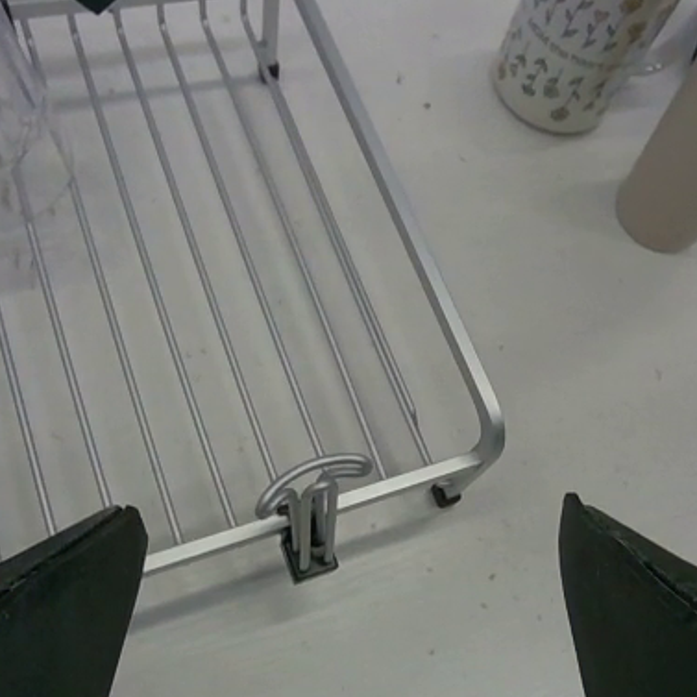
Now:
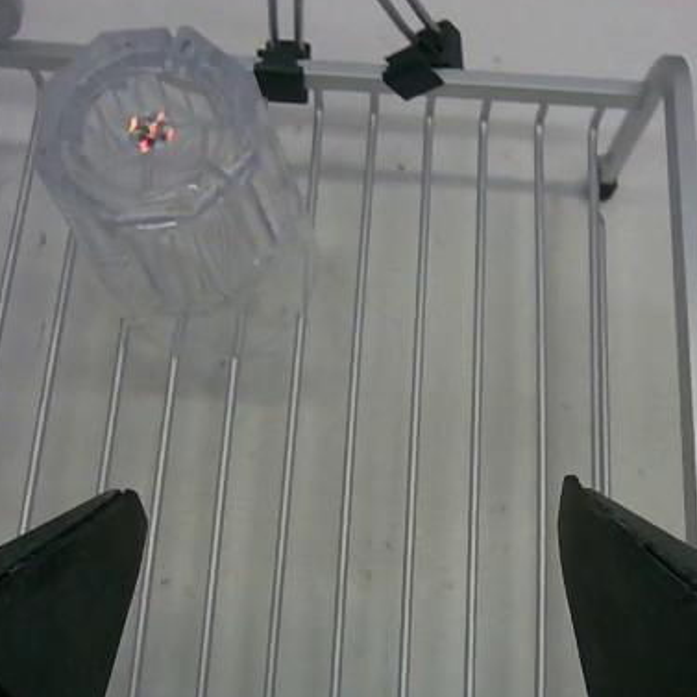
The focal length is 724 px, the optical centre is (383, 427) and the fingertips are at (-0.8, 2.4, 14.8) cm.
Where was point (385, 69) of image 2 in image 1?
out of view
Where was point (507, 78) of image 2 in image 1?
out of view
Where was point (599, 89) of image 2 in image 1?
out of view
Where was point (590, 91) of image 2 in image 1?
out of view
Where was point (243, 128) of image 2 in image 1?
out of view
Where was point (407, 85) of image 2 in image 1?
[95, 0]
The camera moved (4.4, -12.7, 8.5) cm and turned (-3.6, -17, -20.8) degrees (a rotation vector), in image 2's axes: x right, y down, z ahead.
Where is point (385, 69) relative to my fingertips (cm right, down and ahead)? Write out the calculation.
Match in image 1: out of view, so can't triangulate
Estimated depth ≈ 28.2 cm
Right of the camera ≈ 0.1 cm
Down from the camera ≈ -14.1 cm
From the fingertips = (right, down, depth) - fingertips = (0.1, -14.1, 28.2) - (-0.8, 2.4, 14.8) = (0.9, -16.5, 13.4) cm
Between the fingers? no
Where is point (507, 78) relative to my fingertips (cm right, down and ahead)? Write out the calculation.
Match in image 1: out of view, so can't triangulate
Estimated depth ≈ 28.2 cm
Right of the camera = (x - centre x) * depth / focal length = (507 - 383) * 28.2 / 724 = 4.8 cm
Down from the camera = (y - centre y) * depth / focal length = (78 - 427) * 28.2 / 724 = -13.6 cm
From the fingertips = (right, down, depth) - fingertips = (4.8, -13.6, 28.2) - (-0.8, 2.4, 14.8) = (5.6, -16.0, 13.4) cm
Between the fingers? no
